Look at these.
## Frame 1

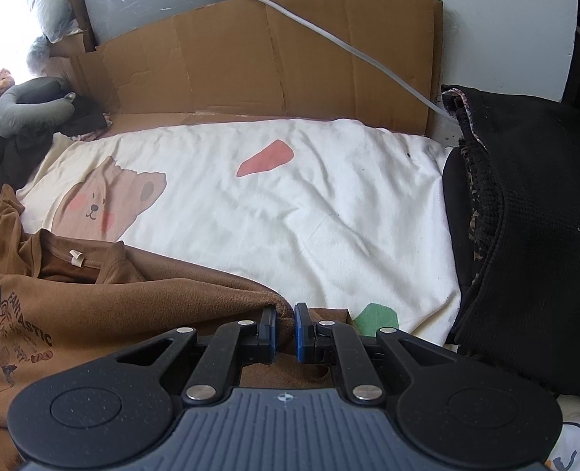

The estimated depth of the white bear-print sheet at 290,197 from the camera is 292 millimeters.
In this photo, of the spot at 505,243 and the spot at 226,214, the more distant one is the spot at 226,214.
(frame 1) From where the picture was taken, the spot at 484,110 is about 168 millimeters away.
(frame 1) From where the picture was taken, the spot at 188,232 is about 281 millimeters away.
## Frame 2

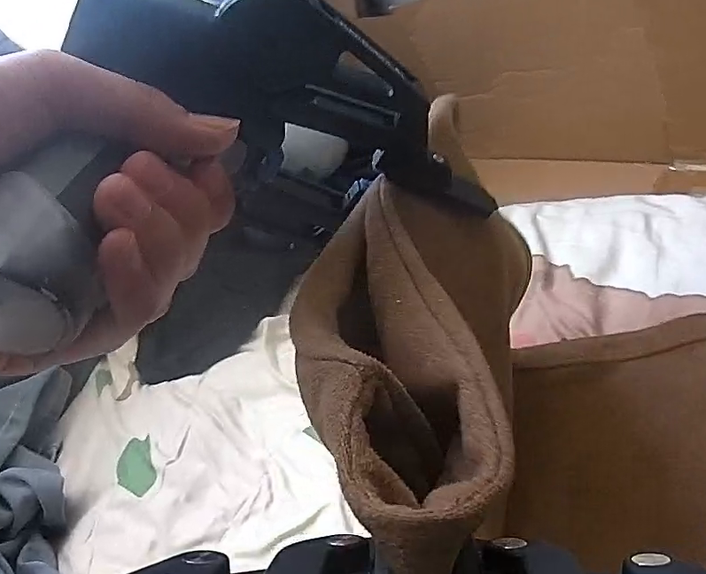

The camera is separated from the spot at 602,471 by 342 millimeters.
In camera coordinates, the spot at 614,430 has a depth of 358 millimeters.
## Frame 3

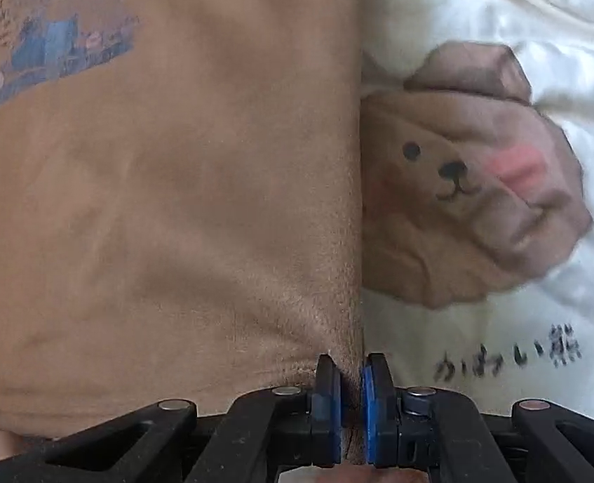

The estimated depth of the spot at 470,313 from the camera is 266 millimeters.
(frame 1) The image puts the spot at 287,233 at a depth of 264 millimeters.
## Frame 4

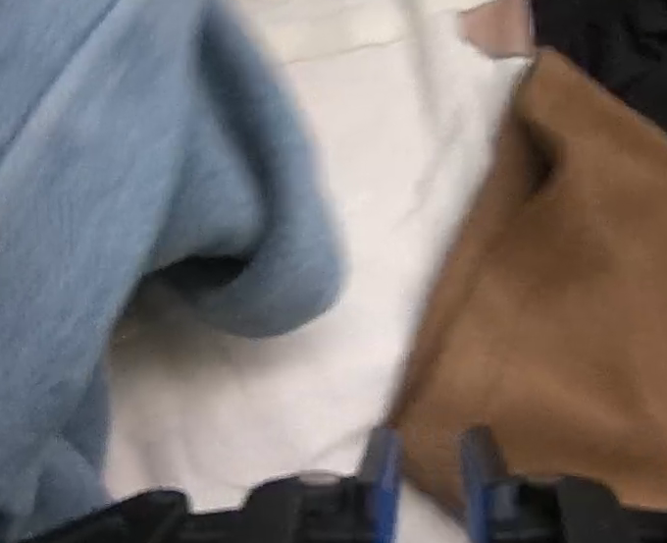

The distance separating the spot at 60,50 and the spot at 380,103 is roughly 158 millimeters.
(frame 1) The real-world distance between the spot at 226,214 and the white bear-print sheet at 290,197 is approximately 68 millimeters.
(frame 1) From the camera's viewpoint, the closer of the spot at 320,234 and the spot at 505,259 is the spot at 505,259.
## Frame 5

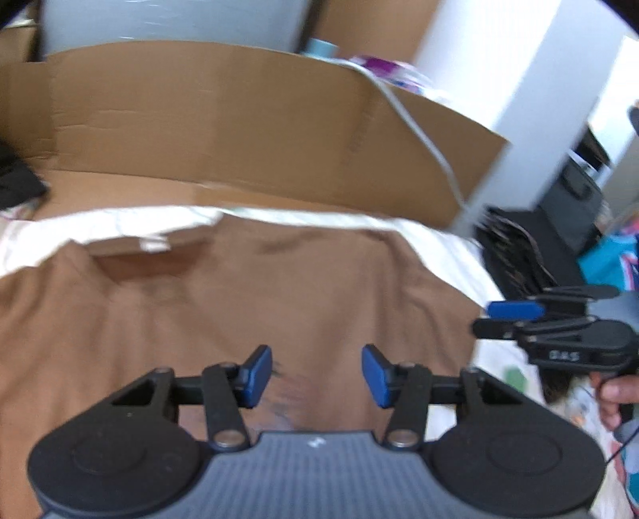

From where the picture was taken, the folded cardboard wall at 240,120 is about 365 millimeters away.
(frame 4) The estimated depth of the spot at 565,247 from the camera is 227 millimeters.
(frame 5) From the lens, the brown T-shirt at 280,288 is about 283 millimeters away.
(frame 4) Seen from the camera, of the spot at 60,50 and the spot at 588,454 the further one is the spot at 588,454.
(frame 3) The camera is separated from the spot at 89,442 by 76 millimeters.
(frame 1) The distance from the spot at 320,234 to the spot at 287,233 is 31 millimeters.
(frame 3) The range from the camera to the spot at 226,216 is 177 millimeters.
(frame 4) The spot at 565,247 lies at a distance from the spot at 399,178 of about 59 millimeters.
